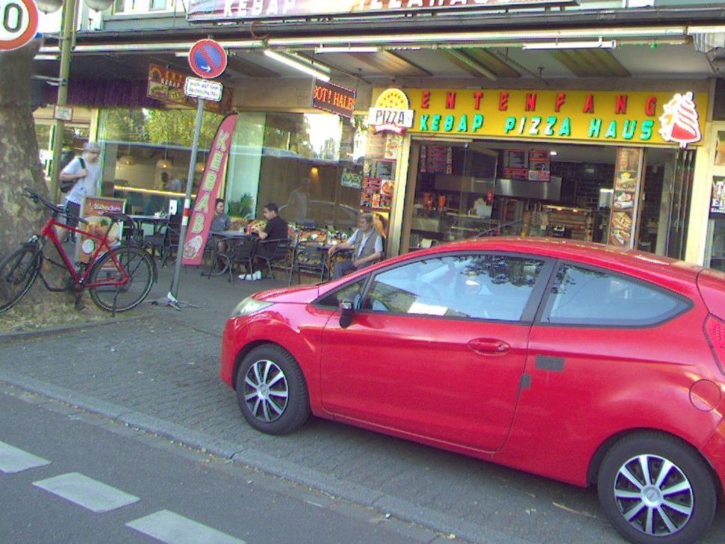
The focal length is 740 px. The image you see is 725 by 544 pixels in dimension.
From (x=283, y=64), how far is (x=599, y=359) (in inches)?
354

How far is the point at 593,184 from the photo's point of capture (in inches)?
607

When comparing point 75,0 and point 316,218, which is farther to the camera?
point 316,218

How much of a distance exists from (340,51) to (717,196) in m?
5.01

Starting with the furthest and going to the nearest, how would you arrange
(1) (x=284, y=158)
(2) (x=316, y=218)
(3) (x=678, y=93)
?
(2) (x=316, y=218)
(1) (x=284, y=158)
(3) (x=678, y=93)

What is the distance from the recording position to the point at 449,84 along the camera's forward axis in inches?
423

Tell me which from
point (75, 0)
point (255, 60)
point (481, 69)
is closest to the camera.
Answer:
point (481, 69)

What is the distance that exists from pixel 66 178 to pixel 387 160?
4.78 metres

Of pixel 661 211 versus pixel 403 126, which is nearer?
pixel 403 126

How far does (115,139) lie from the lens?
15.5m

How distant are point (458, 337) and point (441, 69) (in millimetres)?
6942

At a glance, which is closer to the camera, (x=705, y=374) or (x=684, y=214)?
(x=705, y=374)

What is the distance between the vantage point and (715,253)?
8970mm

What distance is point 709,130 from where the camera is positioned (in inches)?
343

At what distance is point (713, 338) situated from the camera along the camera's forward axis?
3671mm

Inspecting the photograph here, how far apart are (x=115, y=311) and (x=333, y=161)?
5272mm

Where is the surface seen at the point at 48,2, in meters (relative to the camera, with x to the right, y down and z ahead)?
(-4.49, -3.73, 10.80)

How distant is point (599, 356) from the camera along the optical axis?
3.82 metres

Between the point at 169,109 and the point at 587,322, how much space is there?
1166 centimetres

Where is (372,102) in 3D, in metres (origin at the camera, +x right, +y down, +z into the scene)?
(0.16, -2.58, 11.55)

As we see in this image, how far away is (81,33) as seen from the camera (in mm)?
12471

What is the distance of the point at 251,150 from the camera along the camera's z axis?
13.5 m

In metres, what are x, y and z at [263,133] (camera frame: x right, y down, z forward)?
(-1.76, -2.42, 13.38)
